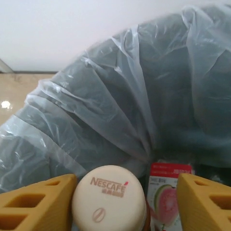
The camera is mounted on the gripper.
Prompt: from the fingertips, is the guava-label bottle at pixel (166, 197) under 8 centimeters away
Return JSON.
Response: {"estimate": false}

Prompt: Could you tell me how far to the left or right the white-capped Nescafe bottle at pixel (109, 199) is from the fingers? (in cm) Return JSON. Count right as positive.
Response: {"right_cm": -0.8}

